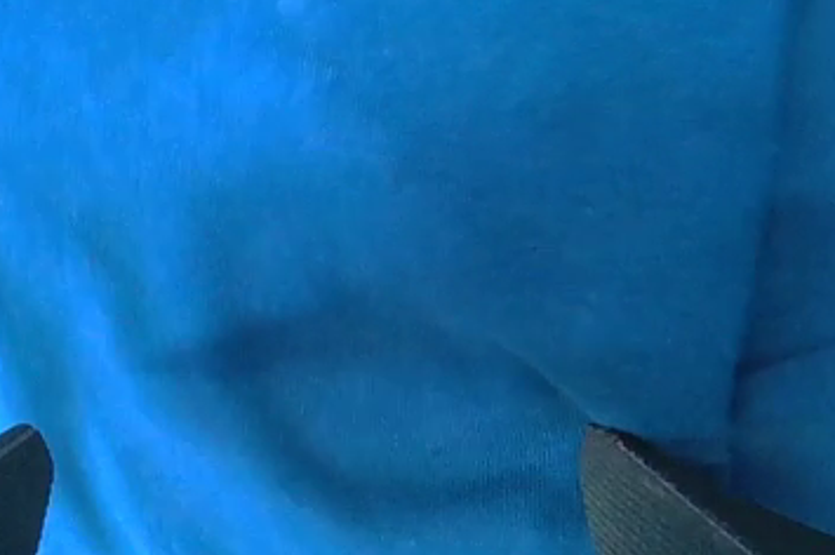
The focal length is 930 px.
The blue t-shirt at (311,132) sits 50 mm from the gripper's fingertips.
